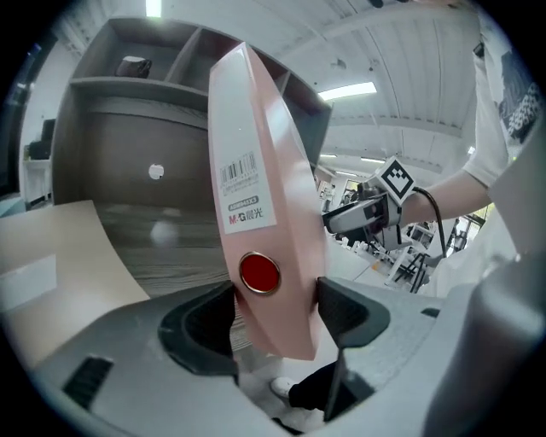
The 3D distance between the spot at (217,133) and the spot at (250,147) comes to 4 cm.
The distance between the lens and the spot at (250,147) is 7 cm.
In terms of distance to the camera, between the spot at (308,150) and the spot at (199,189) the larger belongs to the spot at (308,150).
